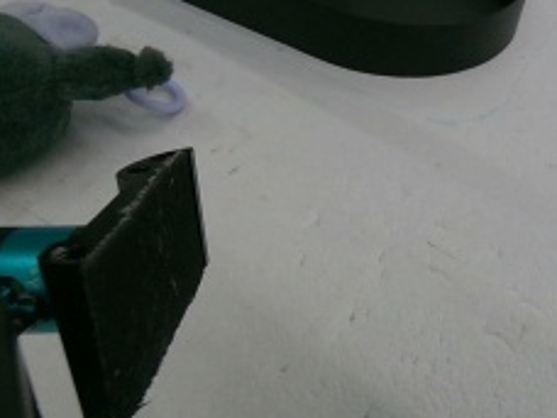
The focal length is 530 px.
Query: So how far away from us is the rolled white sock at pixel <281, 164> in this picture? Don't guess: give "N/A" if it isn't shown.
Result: N/A
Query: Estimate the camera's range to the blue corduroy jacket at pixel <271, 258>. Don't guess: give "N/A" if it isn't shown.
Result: N/A
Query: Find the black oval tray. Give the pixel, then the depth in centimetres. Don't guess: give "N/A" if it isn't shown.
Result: <331, 18>, 25.0 cm
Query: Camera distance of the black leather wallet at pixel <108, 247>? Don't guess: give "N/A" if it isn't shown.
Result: N/A
